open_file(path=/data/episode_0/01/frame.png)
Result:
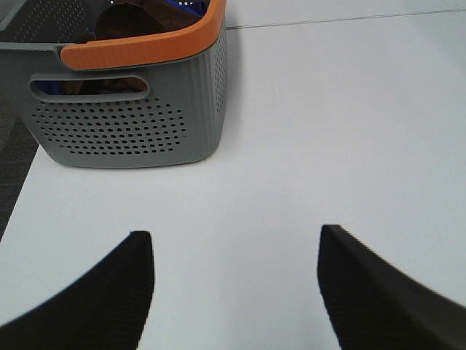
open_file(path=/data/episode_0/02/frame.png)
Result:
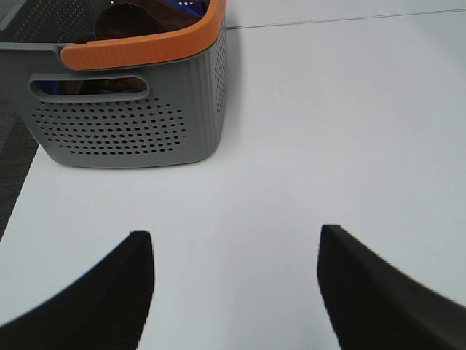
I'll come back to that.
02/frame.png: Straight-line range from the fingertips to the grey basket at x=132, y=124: 32 centimeters.
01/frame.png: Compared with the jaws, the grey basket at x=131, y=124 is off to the left.
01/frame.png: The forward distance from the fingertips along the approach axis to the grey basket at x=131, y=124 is 30 centimeters.
